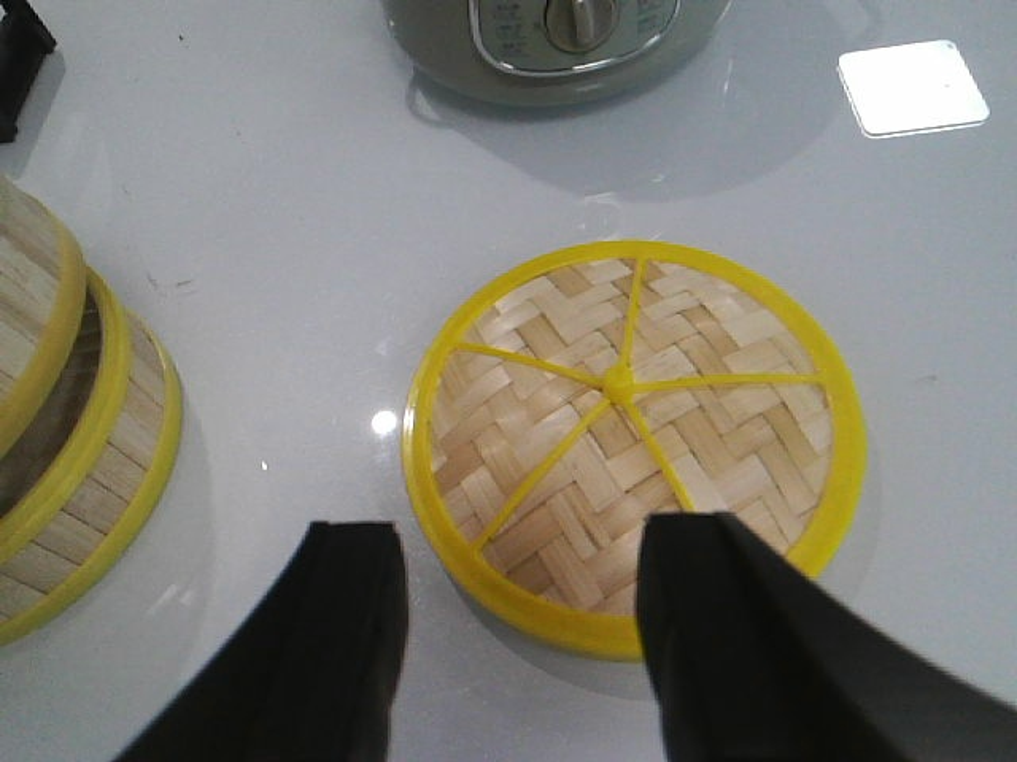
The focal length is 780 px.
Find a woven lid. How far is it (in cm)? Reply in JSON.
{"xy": [623, 381], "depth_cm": 36.9}
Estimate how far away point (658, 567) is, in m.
0.096
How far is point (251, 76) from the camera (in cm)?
60.9
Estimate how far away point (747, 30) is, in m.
0.556
